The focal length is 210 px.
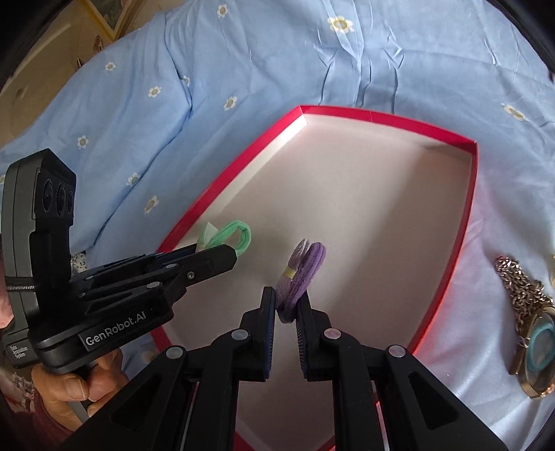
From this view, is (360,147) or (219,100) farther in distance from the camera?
(219,100)

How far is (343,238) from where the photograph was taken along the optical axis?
0.497 ft

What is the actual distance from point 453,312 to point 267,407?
131 mm

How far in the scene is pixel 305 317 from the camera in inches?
3.62

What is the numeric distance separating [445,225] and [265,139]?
19.8 centimetres

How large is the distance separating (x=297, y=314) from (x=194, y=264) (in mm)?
71

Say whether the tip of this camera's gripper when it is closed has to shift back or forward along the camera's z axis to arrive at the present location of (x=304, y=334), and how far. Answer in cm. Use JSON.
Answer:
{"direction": "back", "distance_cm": 4.8}

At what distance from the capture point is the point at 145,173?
51.3 centimetres

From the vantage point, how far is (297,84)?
13.36 inches

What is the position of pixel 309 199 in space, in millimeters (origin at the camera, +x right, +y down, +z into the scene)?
(24, -34, 184)

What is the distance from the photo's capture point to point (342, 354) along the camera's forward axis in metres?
0.065

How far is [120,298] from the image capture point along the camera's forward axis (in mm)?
77

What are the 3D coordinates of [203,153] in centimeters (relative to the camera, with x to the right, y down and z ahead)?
(-15.1, -16.0, 36.4)

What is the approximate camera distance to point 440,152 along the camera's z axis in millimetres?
149

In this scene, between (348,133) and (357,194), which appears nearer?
(357,194)

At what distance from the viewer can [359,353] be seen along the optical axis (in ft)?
0.214

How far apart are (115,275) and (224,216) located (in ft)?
0.404

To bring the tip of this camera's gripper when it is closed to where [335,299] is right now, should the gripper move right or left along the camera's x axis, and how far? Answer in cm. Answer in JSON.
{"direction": "right", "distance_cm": 3.3}

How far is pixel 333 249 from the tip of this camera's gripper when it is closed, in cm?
5.0

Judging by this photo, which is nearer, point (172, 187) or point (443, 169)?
point (443, 169)

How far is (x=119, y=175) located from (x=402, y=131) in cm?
66.5

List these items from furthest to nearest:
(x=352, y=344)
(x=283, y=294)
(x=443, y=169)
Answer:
(x=443, y=169)
(x=283, y=294)
(x=352, y=344)

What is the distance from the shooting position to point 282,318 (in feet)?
0.358

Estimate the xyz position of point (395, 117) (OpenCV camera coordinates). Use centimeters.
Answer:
(11.1, -11.8, 16.3)

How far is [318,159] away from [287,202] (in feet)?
0.195

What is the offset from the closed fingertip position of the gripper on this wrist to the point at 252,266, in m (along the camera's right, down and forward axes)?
(-0.025, -0.014, 0.040)

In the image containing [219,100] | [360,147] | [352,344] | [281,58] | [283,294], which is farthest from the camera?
[219,100]
